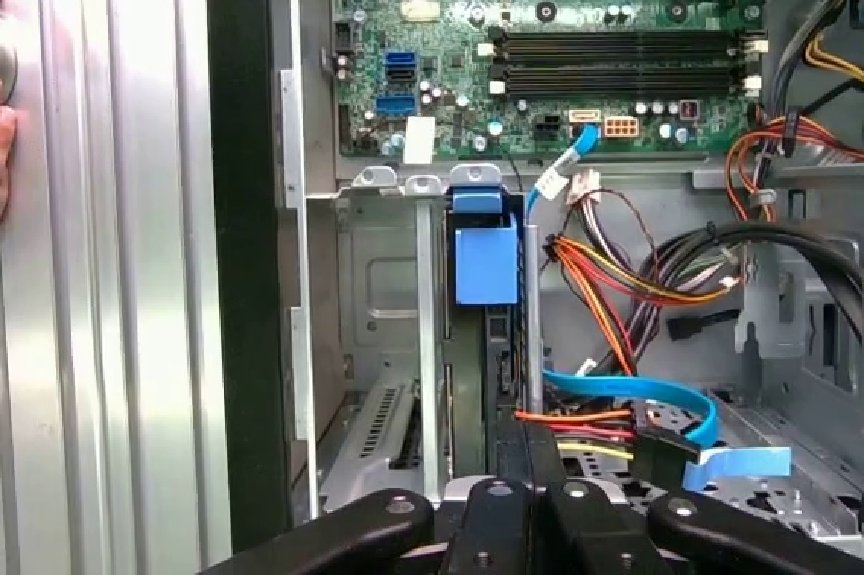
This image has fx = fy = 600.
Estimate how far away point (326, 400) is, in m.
0.30
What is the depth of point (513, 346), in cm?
21.9
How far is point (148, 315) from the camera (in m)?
0.36
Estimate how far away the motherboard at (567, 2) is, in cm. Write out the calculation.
Real size ≈ 24.4 cm
Endpoints: (336, 2), (761, 2)
Size in pixels = 761 - 336 = 425 px
Depth = focal length × real size / size in pixels = 600 × 24.4 / 425 = 34.4 cm
